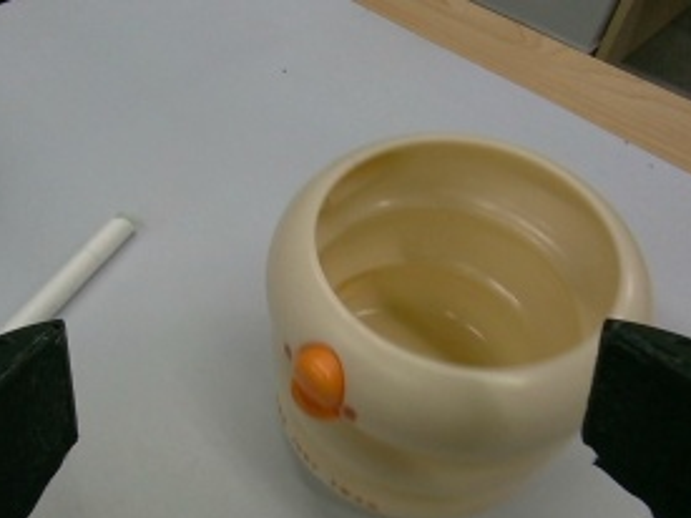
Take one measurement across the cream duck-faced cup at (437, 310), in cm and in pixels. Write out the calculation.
Real size ≈ 12.2 cm
Edges: (327, 484), (536, 156)
Size in pixels = √((536 - 327)² + (484 - 156)²) = 389 px
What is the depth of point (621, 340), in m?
0.082
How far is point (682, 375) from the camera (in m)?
0.073
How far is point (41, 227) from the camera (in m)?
0.285
